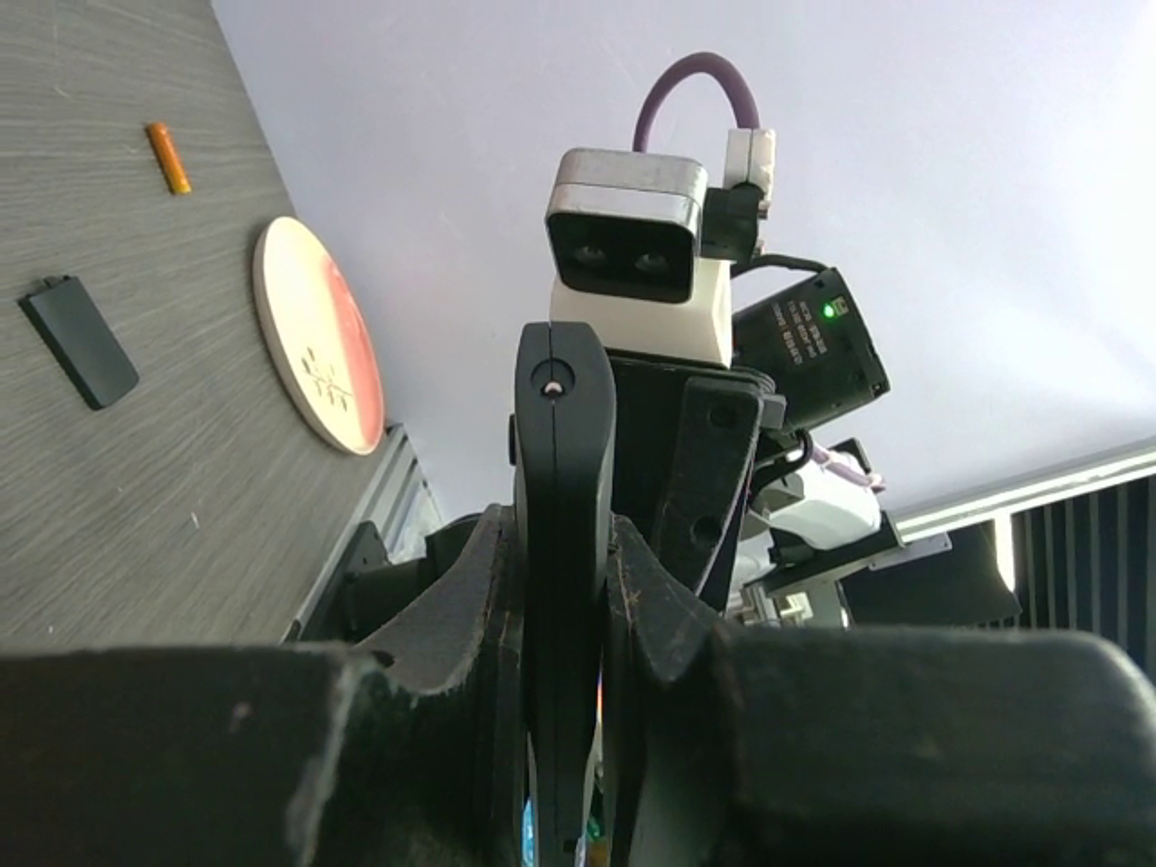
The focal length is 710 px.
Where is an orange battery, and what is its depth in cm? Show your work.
Position in the image: (158, 134)
Edges: (155, 124), (182, 194)
Size in the image = √((182 - 155)² + (194 - 124)²) = 75 px
True size ≈ 4.4 cm
Distance from the camera = focal length · true size / size in the image = 710 · 4.4 / 75 = 41.7 cm
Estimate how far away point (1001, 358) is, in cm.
79.8
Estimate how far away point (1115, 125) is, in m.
0.705
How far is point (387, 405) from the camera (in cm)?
78.2
